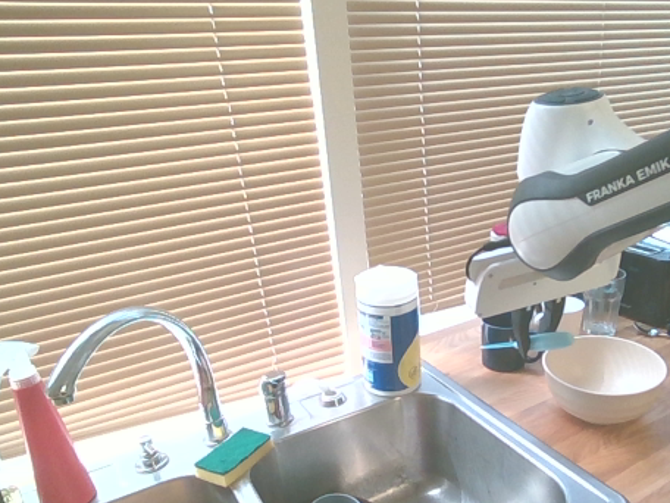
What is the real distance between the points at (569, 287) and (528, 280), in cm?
6.6
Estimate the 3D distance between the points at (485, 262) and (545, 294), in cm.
10.2
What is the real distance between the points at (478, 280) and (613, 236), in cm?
23.3
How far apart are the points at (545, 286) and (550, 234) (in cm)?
21.9
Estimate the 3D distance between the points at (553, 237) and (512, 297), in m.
0.211
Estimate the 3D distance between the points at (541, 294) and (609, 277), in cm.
9.6
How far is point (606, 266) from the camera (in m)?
0.739
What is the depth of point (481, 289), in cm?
69.4
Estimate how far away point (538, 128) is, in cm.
59.1
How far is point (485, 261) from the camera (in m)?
0.687
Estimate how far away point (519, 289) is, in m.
0.714
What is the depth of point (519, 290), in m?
0.715
